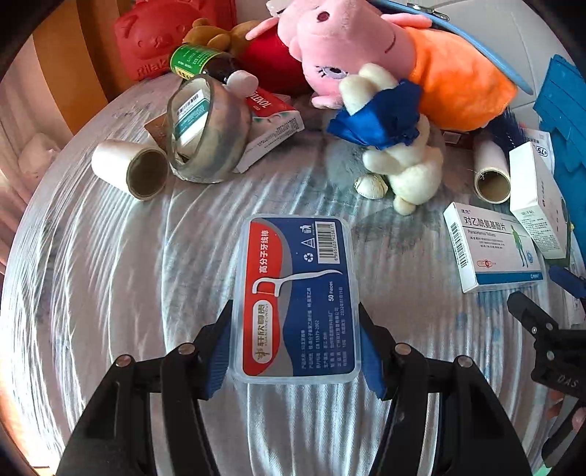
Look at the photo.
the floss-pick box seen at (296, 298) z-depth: 9 cm
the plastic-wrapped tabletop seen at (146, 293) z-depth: 12 cm
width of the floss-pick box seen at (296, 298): 5 cm
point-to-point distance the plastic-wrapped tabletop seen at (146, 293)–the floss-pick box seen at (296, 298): 10 cm
